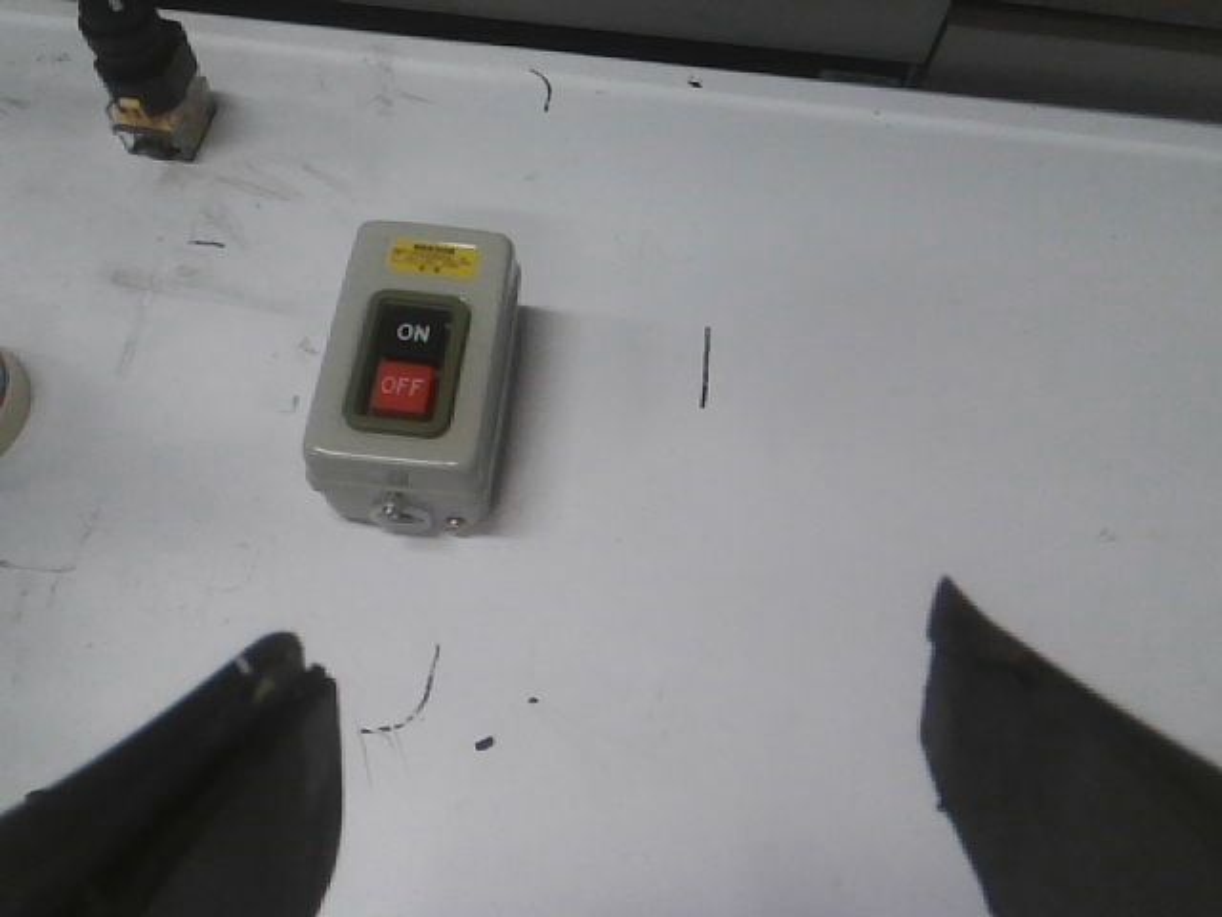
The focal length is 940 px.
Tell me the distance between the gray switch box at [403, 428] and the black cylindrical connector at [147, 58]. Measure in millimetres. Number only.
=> 196
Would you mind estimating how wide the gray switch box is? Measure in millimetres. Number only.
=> 60
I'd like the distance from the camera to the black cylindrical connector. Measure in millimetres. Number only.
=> 364
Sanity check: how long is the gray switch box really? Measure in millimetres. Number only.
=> 105
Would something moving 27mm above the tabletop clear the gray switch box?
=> nope
